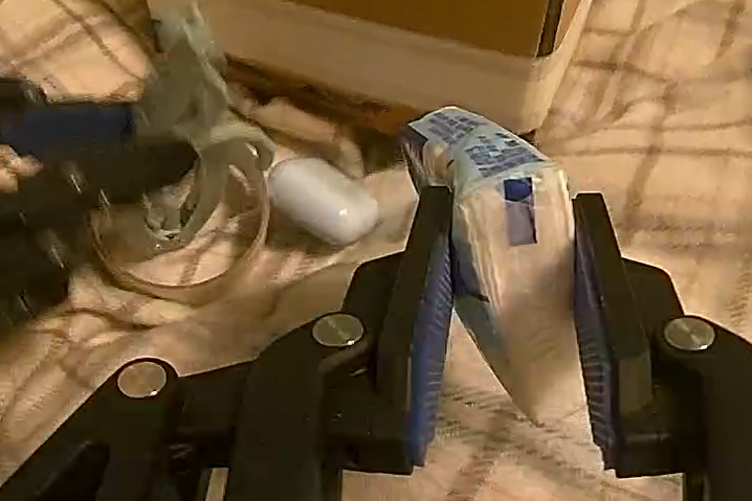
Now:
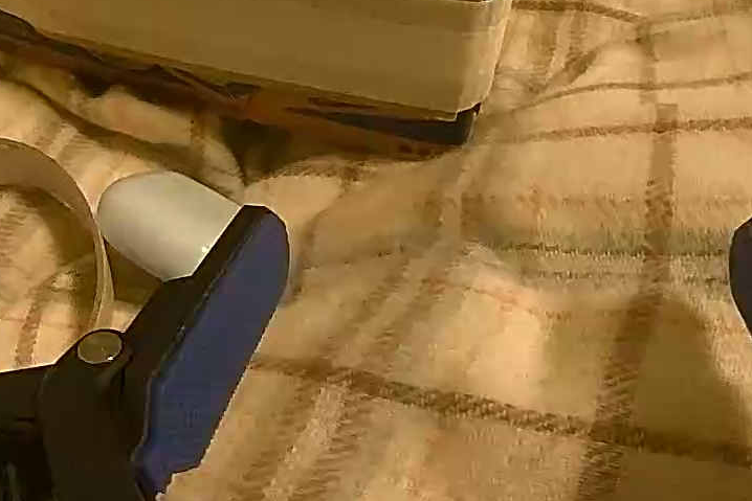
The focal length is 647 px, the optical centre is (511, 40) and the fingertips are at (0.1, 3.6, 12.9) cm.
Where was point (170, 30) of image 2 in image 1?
[319, 61]
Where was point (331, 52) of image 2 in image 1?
[434, 87]
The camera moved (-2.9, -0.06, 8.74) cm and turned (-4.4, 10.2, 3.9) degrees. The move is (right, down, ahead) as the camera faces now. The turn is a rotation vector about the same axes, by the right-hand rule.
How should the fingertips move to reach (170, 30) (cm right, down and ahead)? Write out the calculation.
Same point in image 1: (319, 61)
Lens distortion: too large to triangulate
Depth ≈ 17.6 cm
Right of the camera ≈ -10.3 cm
Down from the camera ≈ -0.3 cm
From the fingertips = (right, down, depth) - fingertips = (-10.3, -0.3, 17.6) - (0.1, 3.6, 12.9) = (-10.4, -3.9, 4.7) cm
Would closing now pinch that exact spot? no
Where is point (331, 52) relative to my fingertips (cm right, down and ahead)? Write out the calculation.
Same point in image 1: (434, 87)
Lens distortion: too large to triangulate
Depth ≈ 17.8 cm
Right of the camera ≈ -5.1 cm
Down from the camera ≈ 0.4 cm
From the fingertips = (right, down, depth) - fingertips = (-5.1, 0.4, 17.8) - (0.1, 3.6, 12.9) = (-5.2, -3.2, 4.9) cm
Would closing now pinch that exact spot? no
